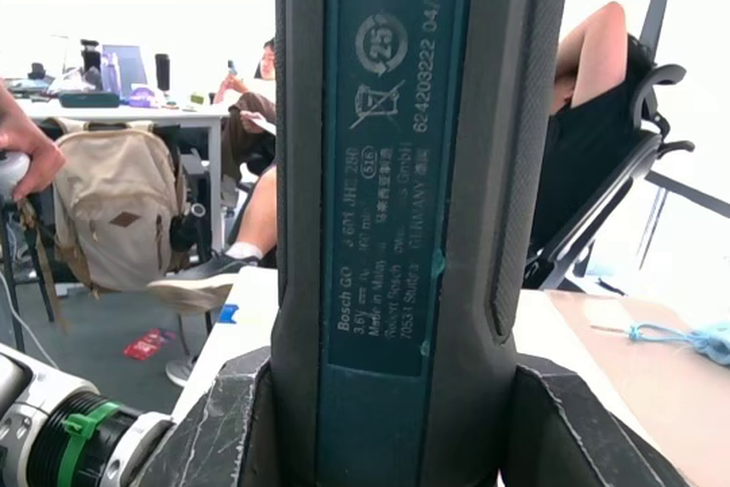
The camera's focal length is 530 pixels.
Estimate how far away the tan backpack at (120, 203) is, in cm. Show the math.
Actual span ≈ 38.8 cm
Edge pixels: (118, 130), (124, 290)
Span in pixels = √((124 - 118)² + (290 - 130)²) = 160 px
Distance = focal length × actual span / span in pixels = 530 × 38.8 / 160 = 128.5 cm
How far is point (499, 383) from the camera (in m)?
0.076
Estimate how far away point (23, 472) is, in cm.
25.6
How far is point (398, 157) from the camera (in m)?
0.061
